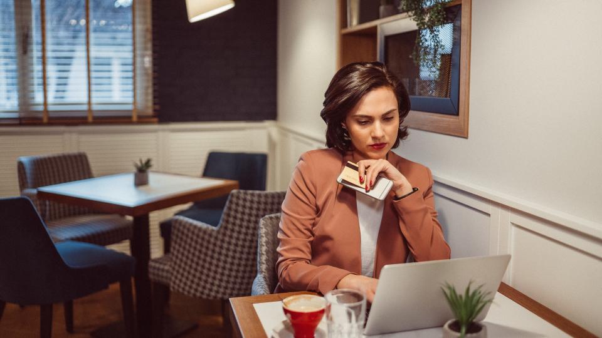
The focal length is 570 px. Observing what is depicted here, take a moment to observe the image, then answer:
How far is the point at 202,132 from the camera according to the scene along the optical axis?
4.95 metres

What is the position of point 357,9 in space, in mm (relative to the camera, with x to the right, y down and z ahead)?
(305, -860, 3084)

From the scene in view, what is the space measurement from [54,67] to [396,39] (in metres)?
3.08

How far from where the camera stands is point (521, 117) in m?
1.73

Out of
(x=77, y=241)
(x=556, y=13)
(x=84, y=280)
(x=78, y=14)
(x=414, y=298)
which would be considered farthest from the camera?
(x=78, y=14)

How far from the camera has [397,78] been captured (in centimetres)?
184

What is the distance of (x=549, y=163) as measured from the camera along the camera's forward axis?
161cm

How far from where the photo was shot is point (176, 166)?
16.1 feet

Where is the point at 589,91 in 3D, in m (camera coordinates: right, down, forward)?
(0.73, -0.20, 1.45)

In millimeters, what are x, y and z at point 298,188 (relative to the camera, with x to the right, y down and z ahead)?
(-7, 60, 1810)

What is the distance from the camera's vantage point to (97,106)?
4664mm

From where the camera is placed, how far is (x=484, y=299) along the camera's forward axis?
4.35 feet

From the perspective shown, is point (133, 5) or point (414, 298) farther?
point (133, 5)

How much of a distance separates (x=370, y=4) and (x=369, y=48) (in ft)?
1.17

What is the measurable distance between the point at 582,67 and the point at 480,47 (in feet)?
1.66

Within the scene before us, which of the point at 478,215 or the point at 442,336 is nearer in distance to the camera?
the point at 442,336

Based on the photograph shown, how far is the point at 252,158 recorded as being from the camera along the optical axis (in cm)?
422

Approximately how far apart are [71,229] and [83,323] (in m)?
0.60

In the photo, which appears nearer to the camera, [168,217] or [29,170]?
[29,170]

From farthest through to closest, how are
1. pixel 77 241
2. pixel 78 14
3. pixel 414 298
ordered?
pixel 78 14
pixel 77 241
pixel 414 298

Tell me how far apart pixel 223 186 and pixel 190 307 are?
850 mm

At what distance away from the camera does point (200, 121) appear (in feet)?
16.3

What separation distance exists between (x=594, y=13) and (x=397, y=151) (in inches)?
51.0
